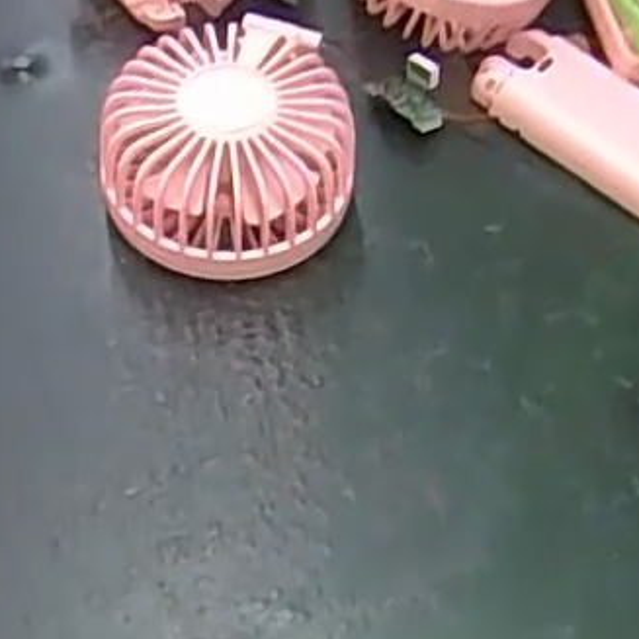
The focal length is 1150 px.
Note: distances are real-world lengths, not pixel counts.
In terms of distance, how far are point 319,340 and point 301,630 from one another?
101 millimetres

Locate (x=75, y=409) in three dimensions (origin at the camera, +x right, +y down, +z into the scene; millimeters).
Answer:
(-79, 29, 369)

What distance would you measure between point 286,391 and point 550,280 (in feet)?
0.345

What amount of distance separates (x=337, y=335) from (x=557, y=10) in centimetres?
16.5

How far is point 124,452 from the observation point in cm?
36.3

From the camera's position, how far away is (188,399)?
374 millimetres

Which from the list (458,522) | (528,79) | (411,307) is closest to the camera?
(458,522)

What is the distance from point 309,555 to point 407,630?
1.45 inches

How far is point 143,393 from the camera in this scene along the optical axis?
0.374 meters

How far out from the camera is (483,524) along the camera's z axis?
356 mm

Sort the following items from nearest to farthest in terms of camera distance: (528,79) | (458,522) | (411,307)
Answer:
(458,522) → (411,307) → (528,79)

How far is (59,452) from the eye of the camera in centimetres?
36.2

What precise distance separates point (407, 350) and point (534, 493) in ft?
0.211

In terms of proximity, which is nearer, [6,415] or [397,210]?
[6,415]

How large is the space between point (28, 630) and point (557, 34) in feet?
0.983

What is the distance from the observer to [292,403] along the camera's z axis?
14.84 inches

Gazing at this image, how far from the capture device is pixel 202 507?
35.4cm

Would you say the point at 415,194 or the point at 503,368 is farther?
the point at 415,194

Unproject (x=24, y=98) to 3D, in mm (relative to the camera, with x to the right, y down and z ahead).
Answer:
(-113, -85, 442)

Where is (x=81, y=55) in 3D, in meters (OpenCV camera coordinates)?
(-0.094, -0.104, 0.458)

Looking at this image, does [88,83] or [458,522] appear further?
[88,83]

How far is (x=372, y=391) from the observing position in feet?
1.249

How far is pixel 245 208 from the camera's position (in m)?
0.383
